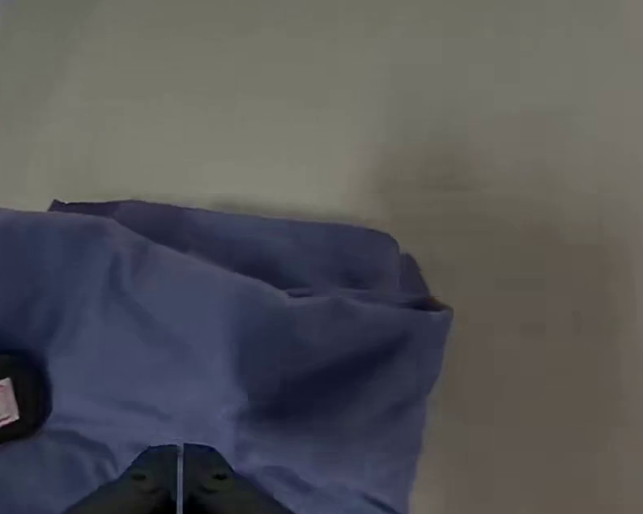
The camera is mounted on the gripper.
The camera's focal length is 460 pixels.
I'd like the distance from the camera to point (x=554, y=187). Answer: 19.3 cm
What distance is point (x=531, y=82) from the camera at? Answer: 21.2 cm
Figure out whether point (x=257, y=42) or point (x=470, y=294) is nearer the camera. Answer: Point (x=470, y=294)
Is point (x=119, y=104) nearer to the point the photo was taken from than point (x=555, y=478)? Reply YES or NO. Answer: NO
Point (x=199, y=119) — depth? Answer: 26.3 cm
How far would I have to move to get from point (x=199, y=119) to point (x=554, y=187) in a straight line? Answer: 19.8 cm
